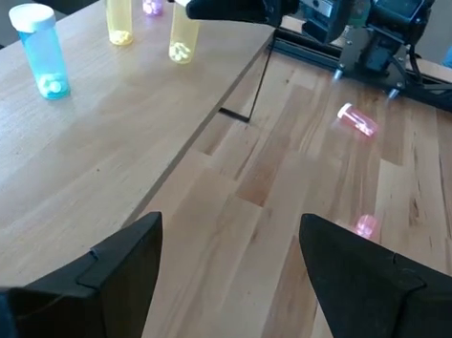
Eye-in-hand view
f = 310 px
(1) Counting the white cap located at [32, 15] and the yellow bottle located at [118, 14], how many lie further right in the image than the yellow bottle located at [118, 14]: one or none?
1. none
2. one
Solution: 1.
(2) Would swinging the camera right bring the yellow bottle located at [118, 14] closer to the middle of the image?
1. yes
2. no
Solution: 2.
